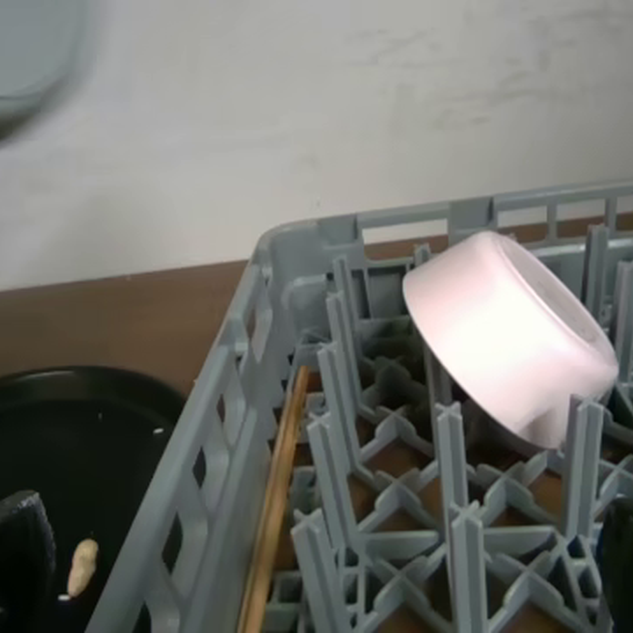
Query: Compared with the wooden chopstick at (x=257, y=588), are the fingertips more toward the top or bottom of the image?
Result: top
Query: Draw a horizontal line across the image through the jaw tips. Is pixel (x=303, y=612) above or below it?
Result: below
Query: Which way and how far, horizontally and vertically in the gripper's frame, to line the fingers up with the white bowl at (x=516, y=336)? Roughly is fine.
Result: right: 9 cm; down: 4 cm
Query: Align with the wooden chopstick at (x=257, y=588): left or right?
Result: left
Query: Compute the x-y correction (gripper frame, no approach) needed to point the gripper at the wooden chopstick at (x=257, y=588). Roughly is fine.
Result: left: 3 cm; down: 14 cm
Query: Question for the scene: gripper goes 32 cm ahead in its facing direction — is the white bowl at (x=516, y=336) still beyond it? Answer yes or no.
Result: no
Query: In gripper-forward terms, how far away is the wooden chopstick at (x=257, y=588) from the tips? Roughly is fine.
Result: about 10 cm
